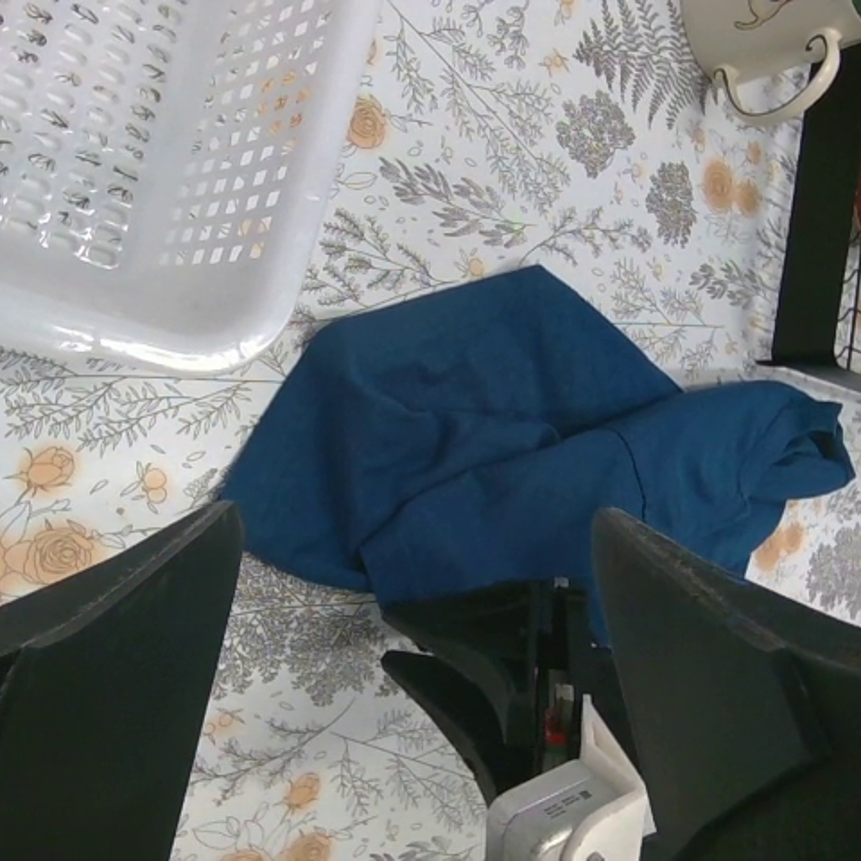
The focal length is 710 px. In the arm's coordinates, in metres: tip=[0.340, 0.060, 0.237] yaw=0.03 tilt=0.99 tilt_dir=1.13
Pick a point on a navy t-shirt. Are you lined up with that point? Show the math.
Navy t-shirt: at (488, 451)
Where the gripper would land if lowered straight down: (155, 459)
Error right in the image ≈ 0.183 m
Error up in the image ≈ 0.000 m
Image right, in the arm's axes = (cos(yaw), sin(yaw)) = (cos(0.03), sin(0.03)) = (1.000, 0.030)
Image up, in the arm's axes = (-sin(yaw), cos(yaw)) = (-0.030, 1.000)
Move = error right * image right + error up * image up = 0.183 * (1.000, 0.030) + 0.000 * (-0.030, 1.000) = (0.183, 0.005) m
Target = tip + move = (0.340, 0.060) + (0.183, 0.005) = (0.523, 0.065) m
Distance to move = sqrt(0.183^2 + 0.005^2) = 0.183 m
Lined up (within 0.02 m)? 0.183 >= 0.02, so no
